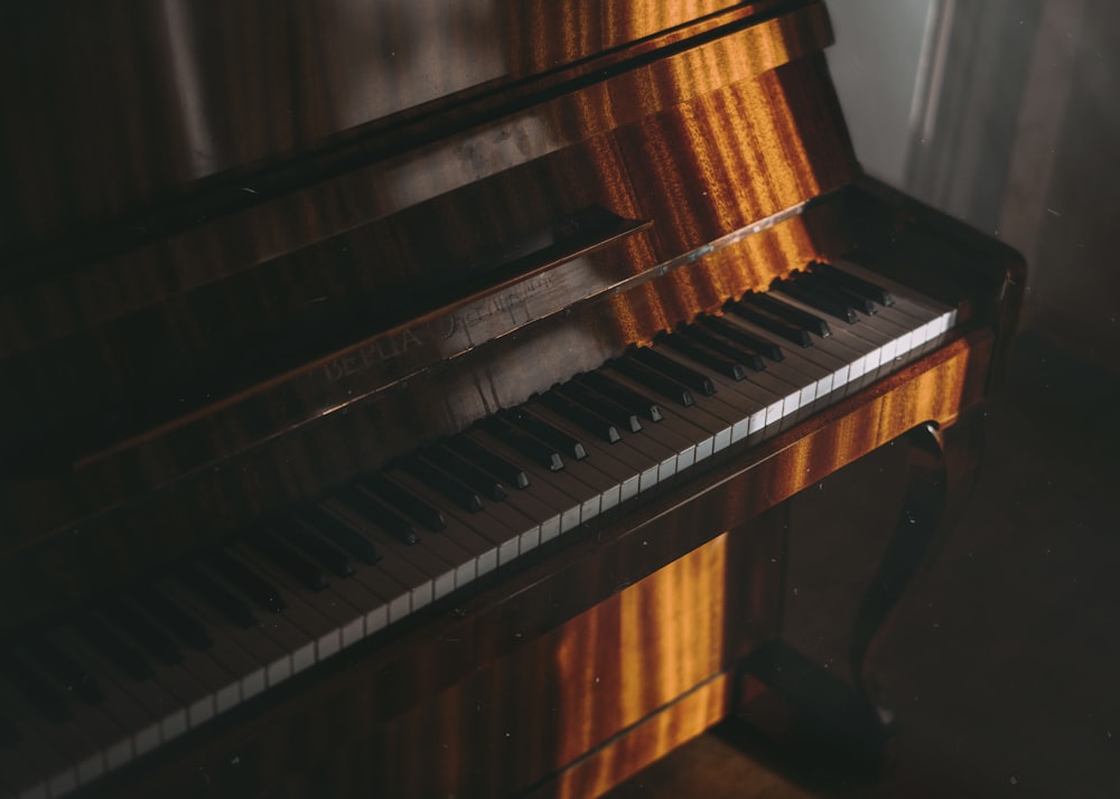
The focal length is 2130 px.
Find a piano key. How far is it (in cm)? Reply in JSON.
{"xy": [584, 488], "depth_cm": 182.2}
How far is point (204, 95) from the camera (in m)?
1.714
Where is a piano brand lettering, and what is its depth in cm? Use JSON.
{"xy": [372, 355], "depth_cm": 182.0}
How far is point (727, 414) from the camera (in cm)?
193.0
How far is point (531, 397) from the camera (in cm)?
192.8
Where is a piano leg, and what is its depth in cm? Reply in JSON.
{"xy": [818, 692], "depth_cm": 248.4}
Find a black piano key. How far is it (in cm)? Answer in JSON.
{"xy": [703, 356], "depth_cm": 200.0}
